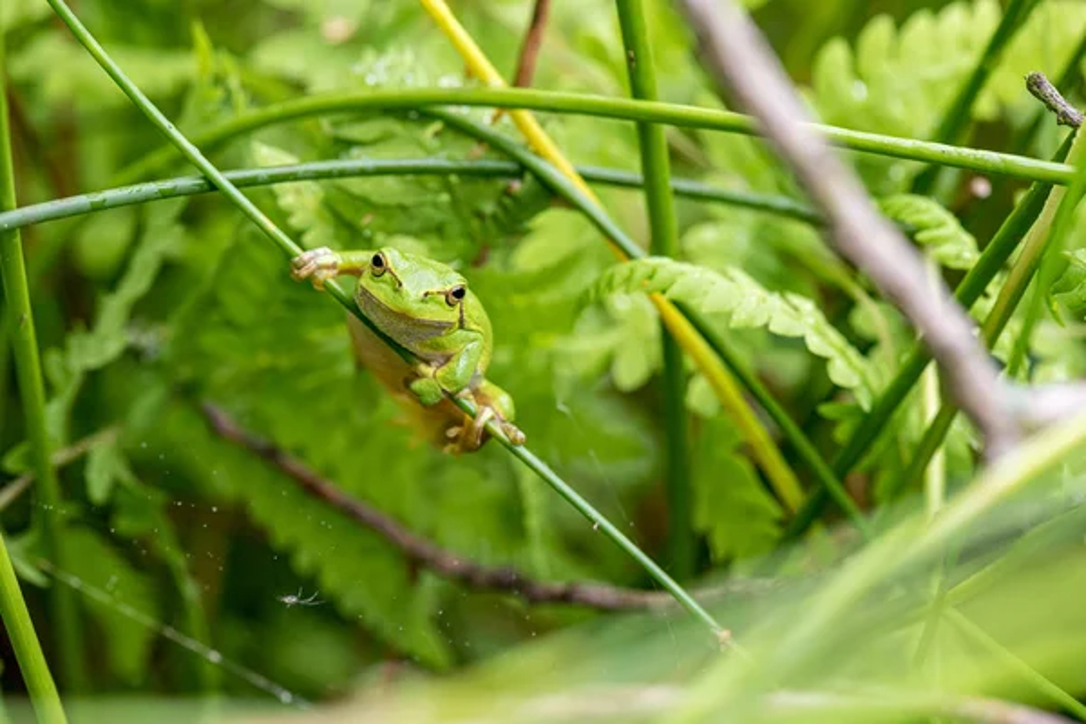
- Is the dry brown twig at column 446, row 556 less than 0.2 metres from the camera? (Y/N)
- N
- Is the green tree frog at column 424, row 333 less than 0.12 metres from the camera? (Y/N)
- N
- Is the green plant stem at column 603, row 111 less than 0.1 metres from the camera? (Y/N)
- N
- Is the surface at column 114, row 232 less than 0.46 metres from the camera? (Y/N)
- Y
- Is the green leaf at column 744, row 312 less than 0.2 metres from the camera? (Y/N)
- N
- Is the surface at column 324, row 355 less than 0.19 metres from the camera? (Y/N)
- N
